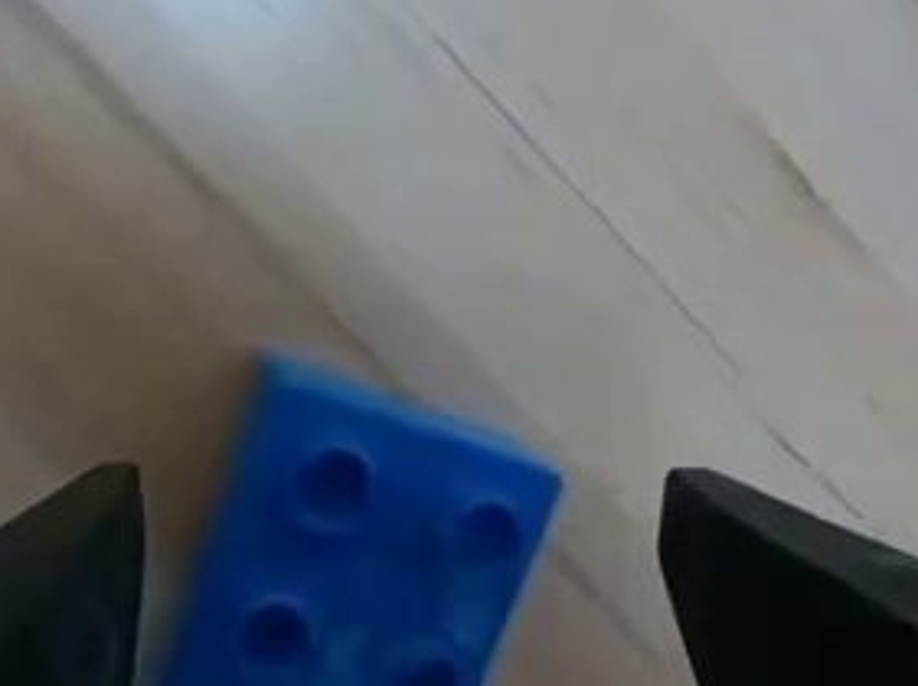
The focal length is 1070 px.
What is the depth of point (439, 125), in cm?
12.0
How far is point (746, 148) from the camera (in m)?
0.125
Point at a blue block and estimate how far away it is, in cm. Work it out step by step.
Location: (380, 524)
Endpoints: (208, 547), (497, 642)
Apparent size = sqrt((497 - 208)^2 + (642 - 547)^2) = 304 px
Actual size: about 3.1 cm
Distance = focal length * actual size / apparent size = 1070 * 3.1 / 304 = 10.9 cm
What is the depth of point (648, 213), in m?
0.124
